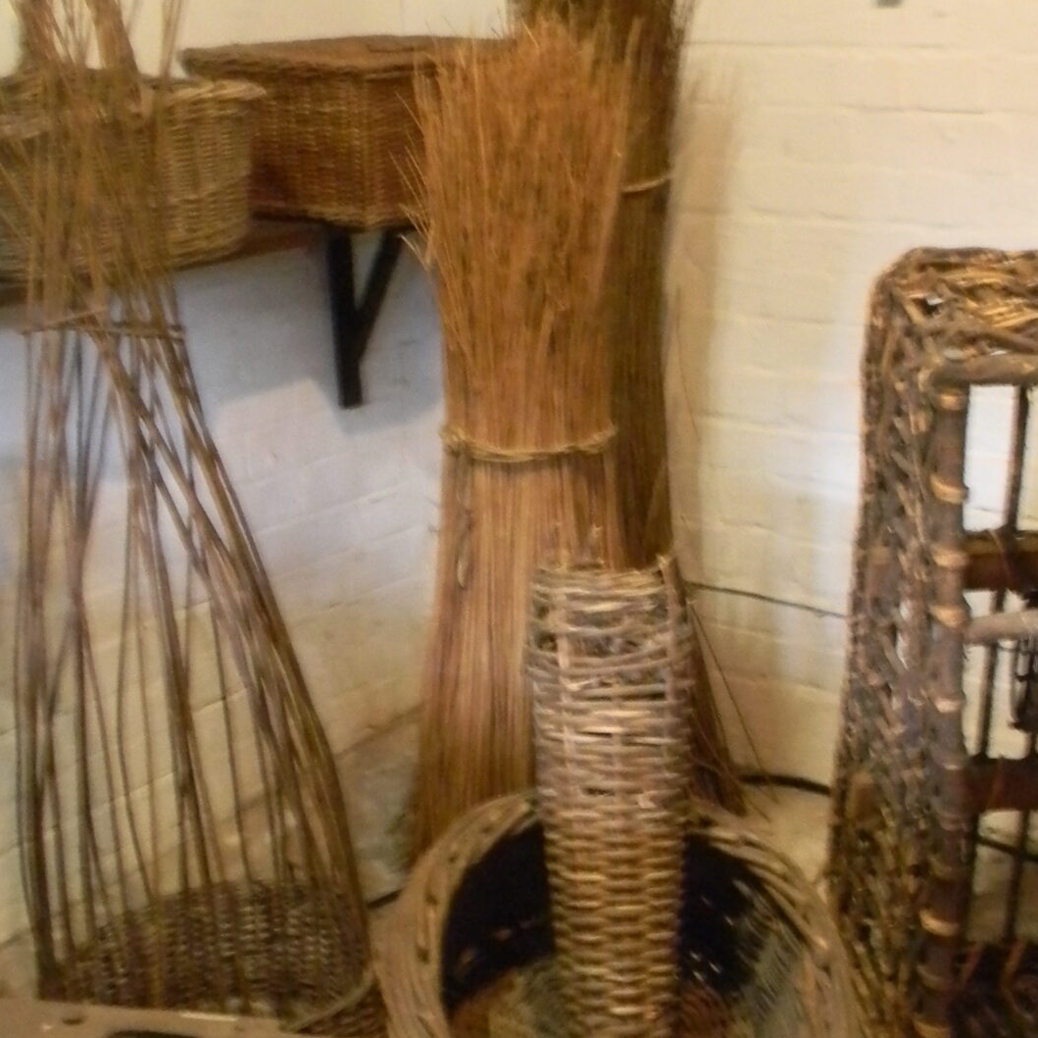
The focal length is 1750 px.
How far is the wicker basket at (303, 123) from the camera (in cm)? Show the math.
Endpoints: (184, 54), (436, 52)
Real size ≈ 32.5 cm
Size in the image = sqrt((436 - 184)^2 + (54 - 52)^2) = 252 px
Distance from the camera = focal length * real size / size in the image = 1750 * 32.5 / 252 = 225.7 cm
